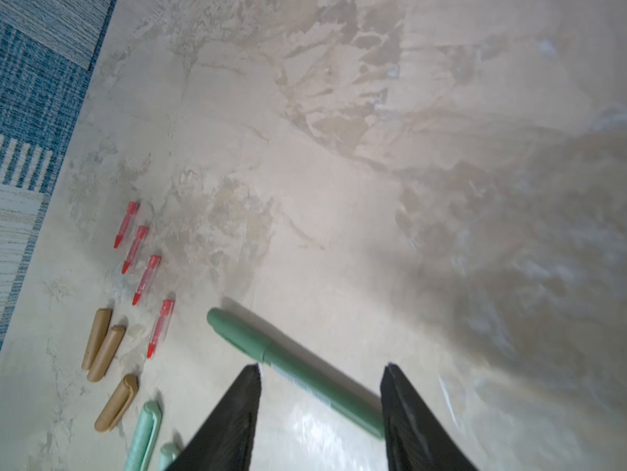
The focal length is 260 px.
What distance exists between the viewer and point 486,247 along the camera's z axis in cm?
12.9

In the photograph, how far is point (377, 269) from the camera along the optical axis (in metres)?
0.154

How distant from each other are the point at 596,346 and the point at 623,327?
0.012 meters

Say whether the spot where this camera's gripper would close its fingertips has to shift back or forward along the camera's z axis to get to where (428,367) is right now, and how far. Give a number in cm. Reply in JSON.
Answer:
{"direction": "forward", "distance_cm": 3.9}

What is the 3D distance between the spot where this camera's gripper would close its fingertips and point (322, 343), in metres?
0.070

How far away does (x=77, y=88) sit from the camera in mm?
456

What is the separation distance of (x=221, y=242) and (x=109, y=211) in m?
0.194

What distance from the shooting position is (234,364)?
19.5cm

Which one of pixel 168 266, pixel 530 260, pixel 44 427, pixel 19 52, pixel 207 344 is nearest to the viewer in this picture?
pixel 530 260

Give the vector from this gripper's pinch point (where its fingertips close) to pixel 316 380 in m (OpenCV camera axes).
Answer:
(0.000, 0.028, 0.057)

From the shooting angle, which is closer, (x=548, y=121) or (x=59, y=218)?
(x=548, y=121)

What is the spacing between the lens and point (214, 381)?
7.97 inches

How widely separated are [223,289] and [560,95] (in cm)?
23.2

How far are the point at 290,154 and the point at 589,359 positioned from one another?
0.624ft

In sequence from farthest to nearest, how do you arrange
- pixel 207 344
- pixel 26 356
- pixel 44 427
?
1. pixel 26 356
2. pixel 44 427
3. pixel 207 344

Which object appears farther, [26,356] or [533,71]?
[26,356]

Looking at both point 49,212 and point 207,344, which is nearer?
point 207,344

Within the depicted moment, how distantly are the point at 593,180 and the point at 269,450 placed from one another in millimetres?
221

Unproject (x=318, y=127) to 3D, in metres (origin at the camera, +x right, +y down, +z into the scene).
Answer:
(0.004, -0.072, 0.188)

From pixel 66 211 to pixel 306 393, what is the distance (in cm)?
41.9

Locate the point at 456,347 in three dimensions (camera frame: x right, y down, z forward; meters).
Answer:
(0.070, 0.052, 0.129)

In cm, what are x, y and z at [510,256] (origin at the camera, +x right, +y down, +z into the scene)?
(9.4, 0.9, 12.3)

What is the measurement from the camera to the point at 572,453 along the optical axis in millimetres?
105

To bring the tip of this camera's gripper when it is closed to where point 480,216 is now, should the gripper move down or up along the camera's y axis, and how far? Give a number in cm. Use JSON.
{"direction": "up", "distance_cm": 5.8}

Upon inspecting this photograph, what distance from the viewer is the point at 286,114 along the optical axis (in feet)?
0.674

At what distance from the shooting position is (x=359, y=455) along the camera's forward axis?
0.144 metres

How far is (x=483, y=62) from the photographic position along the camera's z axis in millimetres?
141
